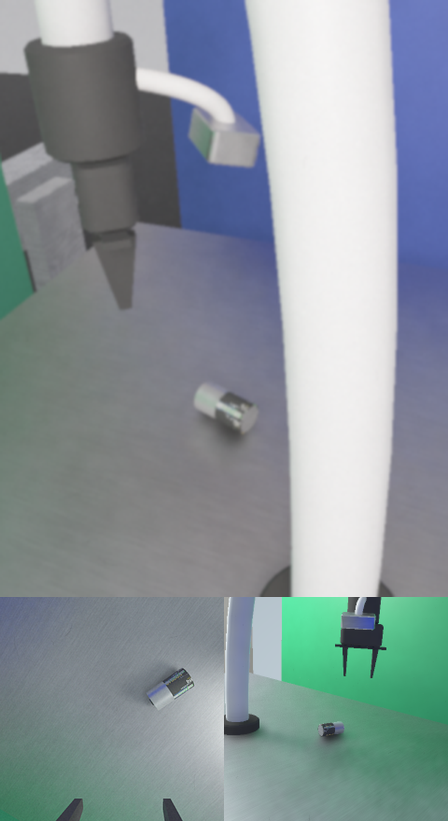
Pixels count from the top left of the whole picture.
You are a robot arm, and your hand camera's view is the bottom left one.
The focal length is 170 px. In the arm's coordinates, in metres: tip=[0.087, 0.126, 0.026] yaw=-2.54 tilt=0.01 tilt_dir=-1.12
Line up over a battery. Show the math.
Battery: at (170, 688)
Where the gripper would land: (129, 741)
Gap right in the image ≈ 0.047 m
Gap up in the image ≈ 0.072 m
Image right, in the arm's axes = (cos(yaw), sin(yaw)) = (cos(-2.54), sin(-2.54)) = (-0.824, -0.566)
Image up, in the arm's axes = (-sin(yaw), cos(yaw)) = (0.566, -0.824)
Move = gap right × image right + gap up × image up = 0.047 × (-0.824, -0.566) + 0.072 × (0.566, -0.824) = (0.002, -0.086) m
Target = tip + move = (0.087, 0.126) + (0.002, -0.086) = (0.089, 0.040) m
Distance to move = √(0.002² + (-0.086)²) = 0.086 m
Lined up already (within 0.02 m)? 0.086 ≥ 0.02, so no
